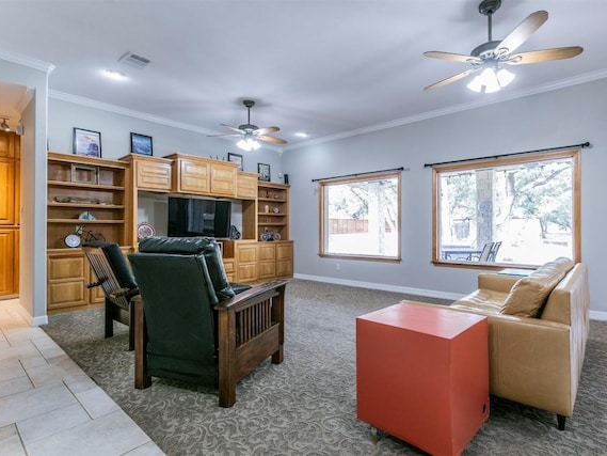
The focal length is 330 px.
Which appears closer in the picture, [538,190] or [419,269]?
[538,190]

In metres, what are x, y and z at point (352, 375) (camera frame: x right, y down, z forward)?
(0.37, 1.11, 2.45)

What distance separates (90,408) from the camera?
2069mm

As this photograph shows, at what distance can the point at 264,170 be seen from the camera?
7.28 meters

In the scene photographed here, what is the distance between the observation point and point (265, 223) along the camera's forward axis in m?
7.16

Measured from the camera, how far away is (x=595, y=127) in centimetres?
383

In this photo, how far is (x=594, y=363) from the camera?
2548 mm

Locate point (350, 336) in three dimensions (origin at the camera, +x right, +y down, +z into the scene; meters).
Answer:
(0.48, 1.11, 3.30)

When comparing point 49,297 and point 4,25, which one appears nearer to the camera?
point 4,25

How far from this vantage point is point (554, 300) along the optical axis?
5.56ft

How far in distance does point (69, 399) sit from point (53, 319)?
237 centimetres

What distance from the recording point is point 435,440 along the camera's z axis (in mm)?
1421

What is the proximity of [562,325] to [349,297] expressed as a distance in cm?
362

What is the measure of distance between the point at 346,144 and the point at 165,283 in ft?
16.6

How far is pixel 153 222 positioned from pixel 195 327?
4.03m

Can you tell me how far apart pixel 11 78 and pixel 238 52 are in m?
2.51

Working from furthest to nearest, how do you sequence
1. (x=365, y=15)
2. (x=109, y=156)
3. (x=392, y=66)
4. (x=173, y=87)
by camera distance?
(x=109, y=156), (x=173, y=87), (x=392, y=66), (x=365, y=15)

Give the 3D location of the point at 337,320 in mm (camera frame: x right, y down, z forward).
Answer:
(413, 1110, 3881)

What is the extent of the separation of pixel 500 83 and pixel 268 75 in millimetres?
2553

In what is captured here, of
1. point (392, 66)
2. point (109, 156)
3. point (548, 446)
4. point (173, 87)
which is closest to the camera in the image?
point (548, 446)

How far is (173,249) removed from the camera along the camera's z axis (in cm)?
216

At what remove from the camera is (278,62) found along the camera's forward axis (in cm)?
369

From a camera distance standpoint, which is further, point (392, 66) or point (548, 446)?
point (392, 66)
